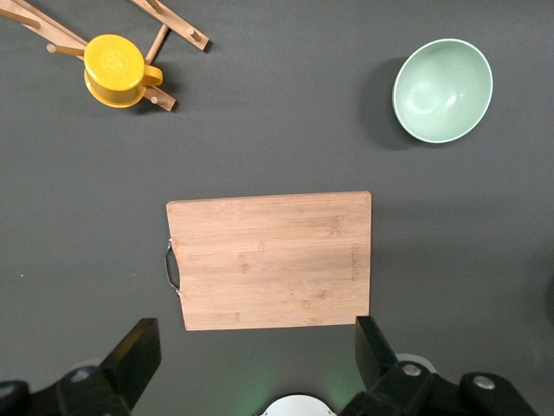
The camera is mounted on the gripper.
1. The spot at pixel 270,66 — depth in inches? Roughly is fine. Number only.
19
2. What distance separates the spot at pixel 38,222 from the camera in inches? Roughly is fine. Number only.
22
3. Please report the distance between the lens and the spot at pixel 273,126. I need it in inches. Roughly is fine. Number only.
20
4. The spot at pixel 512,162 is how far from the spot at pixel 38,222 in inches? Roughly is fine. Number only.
31
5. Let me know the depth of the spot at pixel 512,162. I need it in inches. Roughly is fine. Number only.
21
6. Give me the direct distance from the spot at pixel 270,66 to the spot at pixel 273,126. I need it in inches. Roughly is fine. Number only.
3
